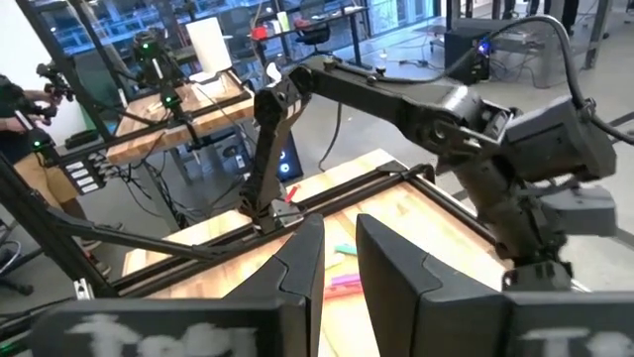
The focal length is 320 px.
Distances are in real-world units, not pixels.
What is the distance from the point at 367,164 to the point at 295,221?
29.2 centimetres

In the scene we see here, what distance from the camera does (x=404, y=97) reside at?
360mm

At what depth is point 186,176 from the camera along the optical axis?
2.74m

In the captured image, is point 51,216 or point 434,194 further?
point 434,194

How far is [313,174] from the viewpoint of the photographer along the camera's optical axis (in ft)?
8.46

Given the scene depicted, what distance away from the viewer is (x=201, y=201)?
238.1 centimetres

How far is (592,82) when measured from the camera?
9.346 feet

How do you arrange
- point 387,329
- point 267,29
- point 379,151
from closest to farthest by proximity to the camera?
point 387,329 → point 379,151 → point 267,29

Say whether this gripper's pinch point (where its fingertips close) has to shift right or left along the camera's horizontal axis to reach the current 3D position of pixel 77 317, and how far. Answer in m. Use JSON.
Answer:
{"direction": "left", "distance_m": 0.036}

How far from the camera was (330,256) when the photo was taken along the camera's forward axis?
670 mm

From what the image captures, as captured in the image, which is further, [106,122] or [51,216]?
[106,122]

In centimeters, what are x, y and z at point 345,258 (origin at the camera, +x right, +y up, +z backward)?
(6.1, -16.8, -65.7)

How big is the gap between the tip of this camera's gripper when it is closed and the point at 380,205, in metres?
0.68

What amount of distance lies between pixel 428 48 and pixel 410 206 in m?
4.58

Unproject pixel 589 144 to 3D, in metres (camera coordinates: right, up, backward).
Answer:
(0.236, 0.027, -0.274)

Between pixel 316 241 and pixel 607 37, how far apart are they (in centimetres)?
513.4

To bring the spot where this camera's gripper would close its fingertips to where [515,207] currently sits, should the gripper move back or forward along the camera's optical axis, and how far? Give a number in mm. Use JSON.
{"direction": "forward", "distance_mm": 217}

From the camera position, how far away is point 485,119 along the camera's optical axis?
0.35m

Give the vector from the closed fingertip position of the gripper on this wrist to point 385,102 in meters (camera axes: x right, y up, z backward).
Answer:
(0.070, 0.103, -0.262)

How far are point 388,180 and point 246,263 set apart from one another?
1.307 feet

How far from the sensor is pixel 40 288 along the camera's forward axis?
211.8 centimetres

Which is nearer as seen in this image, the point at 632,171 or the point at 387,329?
the point at 387,329

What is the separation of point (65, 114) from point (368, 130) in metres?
3.08

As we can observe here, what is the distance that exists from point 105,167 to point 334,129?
2.06m

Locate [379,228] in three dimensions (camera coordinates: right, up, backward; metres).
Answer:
(0.019, -0.015, -0.094)

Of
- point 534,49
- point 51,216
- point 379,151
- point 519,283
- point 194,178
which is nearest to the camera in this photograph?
point 519,283

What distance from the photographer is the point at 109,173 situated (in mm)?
1637
